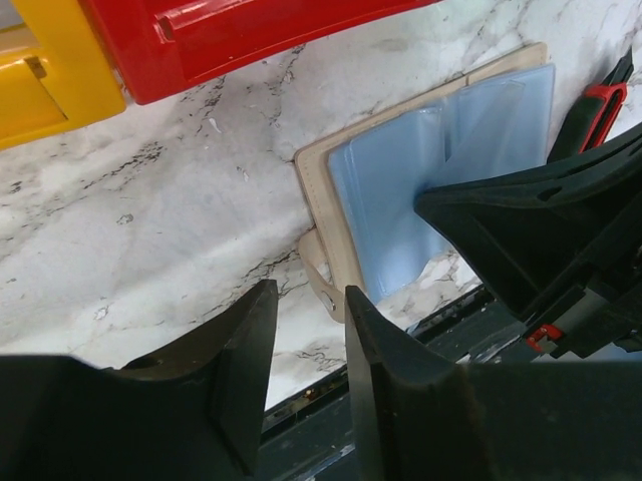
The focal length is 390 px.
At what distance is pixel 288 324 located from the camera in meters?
0.221

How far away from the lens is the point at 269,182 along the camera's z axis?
17.7cm

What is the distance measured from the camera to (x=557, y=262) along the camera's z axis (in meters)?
0.166

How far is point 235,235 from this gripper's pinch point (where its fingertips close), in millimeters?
52

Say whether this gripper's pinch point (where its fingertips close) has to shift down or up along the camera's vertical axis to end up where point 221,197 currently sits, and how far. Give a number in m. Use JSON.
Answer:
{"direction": "up", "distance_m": 0.039}

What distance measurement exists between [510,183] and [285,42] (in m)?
0.115

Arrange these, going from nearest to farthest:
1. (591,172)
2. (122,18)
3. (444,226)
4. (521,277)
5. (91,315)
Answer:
1. (122,18)
2. (591,172)
3. (91,315)
4. (521,277)
5. (444,226)

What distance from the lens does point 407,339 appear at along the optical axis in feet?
0.300

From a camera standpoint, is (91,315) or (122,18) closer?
(122,18)

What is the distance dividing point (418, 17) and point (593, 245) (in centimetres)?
12.3

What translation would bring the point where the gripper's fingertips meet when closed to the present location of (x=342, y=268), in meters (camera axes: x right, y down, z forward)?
(0.017, -0.006, 0.068)

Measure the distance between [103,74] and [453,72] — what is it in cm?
16.8

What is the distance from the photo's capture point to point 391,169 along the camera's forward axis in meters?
0.202

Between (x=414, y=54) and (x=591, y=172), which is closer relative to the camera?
(x=591, y=172)

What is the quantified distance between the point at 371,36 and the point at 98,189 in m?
0.129

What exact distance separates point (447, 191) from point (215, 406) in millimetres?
163

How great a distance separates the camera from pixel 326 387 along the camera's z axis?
270 mm

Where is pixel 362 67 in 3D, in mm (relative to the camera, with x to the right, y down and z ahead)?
(17, -80, 175)

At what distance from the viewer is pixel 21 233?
13.9 cm

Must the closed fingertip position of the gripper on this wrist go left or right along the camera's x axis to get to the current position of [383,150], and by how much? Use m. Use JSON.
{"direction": "right", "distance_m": 0.036}

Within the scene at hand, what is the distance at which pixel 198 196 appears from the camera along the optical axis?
0.165 metres

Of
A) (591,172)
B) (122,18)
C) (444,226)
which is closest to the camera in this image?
(122,18)

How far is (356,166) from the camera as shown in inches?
7.48

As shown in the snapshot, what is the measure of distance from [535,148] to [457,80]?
79mm

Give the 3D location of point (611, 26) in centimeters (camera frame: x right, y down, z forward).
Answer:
(18.0, -13.7, 24.4)

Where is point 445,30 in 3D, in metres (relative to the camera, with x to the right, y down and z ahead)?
(0.059, -0.104, 0.188)
